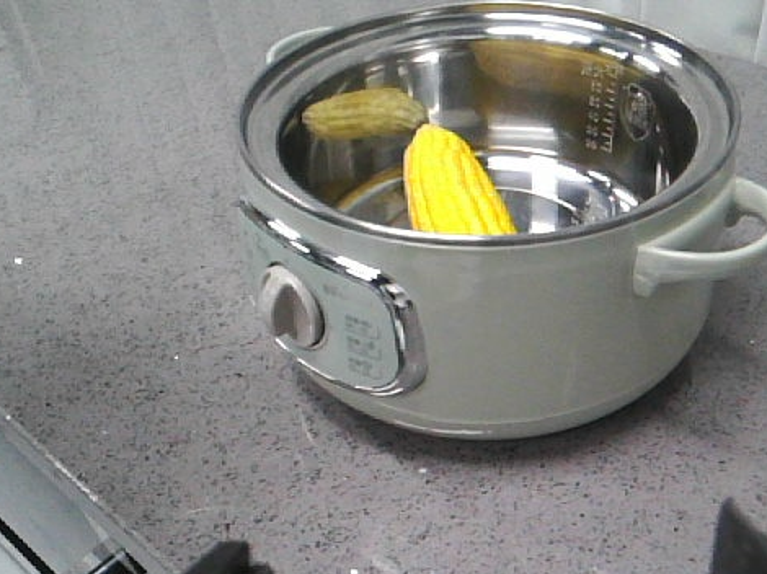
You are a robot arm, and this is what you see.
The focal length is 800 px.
Input: Camera's view: is rightward or leftward the way to push the round knob at (288, 305) so it ends up touching the pot handle at (658, 264)?
Output: rightward
Input: Suppose the picture is mirrored left-to-right. Is the round knob at (288, 305) then to the right or left of the pot handle at (658, 264)?
Output: right
